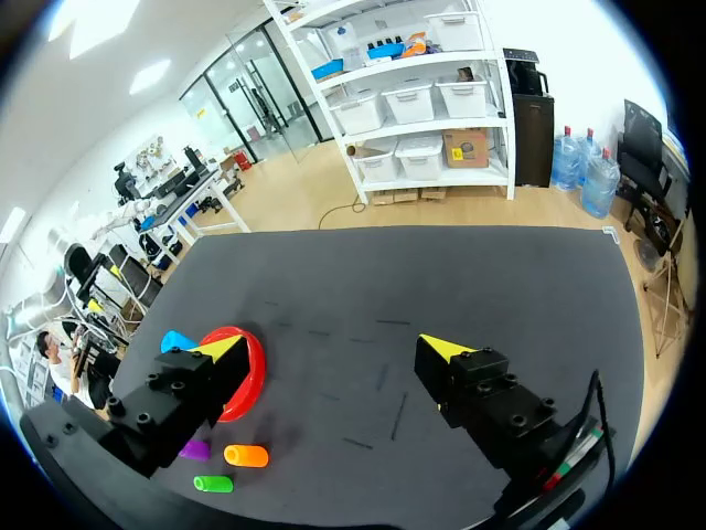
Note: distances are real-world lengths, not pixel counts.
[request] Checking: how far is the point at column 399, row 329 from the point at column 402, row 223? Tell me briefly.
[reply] approx 126.6 cm
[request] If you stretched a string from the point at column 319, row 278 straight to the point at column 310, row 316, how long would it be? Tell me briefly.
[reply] Just about 7.3 cm.
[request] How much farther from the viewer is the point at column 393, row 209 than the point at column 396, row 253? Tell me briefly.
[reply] Close to 122.1 cm.
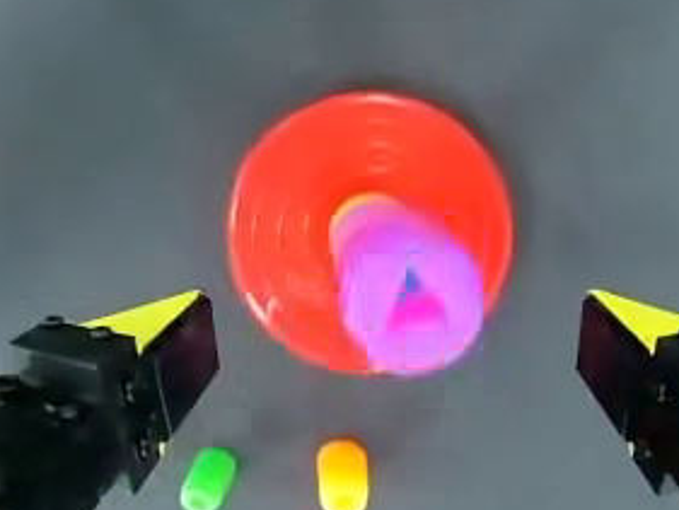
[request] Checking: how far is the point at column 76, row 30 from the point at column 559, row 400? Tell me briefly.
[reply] approx 42.3 cm
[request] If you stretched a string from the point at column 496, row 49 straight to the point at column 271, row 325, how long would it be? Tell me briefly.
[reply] Just about 22.3 cm.
